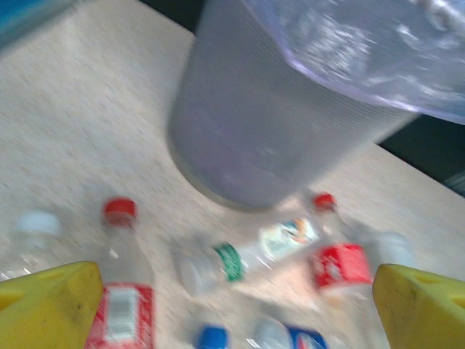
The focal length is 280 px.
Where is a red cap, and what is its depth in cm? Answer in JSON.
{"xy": [120, 210], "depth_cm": 25.0}
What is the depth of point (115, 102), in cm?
36.9
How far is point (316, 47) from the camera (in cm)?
16.8
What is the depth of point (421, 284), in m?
0.073
